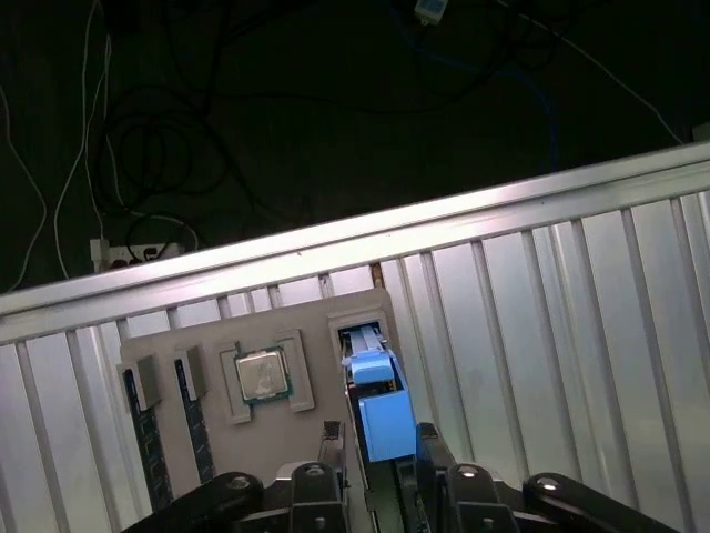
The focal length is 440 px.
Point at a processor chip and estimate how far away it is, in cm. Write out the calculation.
Pixel: (260, 369)
Opposite edges: (257, 352), (268, 399)
Span in pixels = √((268 - 257)² + (399 - 352)²) = 48 px
Physical span ≈ 3.5 cm
Distance = focal length × physical span / span in pixels = 440 × 3.5 / 48 = 32.1 cm
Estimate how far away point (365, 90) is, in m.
1.155
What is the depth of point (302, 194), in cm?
115.7
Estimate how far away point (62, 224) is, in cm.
116.3
